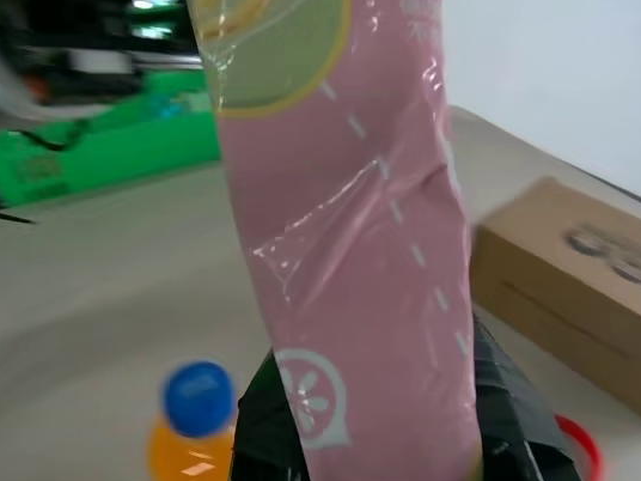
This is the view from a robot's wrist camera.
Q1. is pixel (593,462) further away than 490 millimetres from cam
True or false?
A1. false

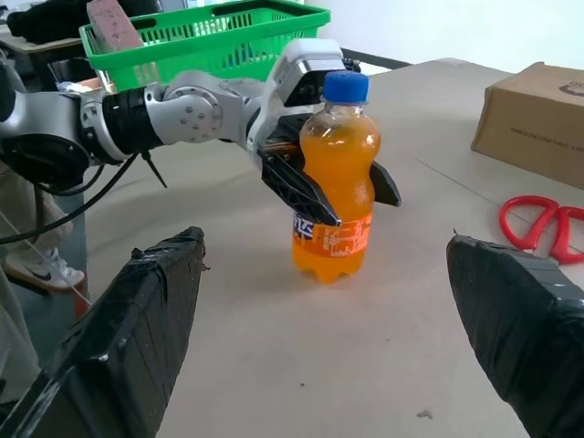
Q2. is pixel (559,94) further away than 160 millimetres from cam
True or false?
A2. true

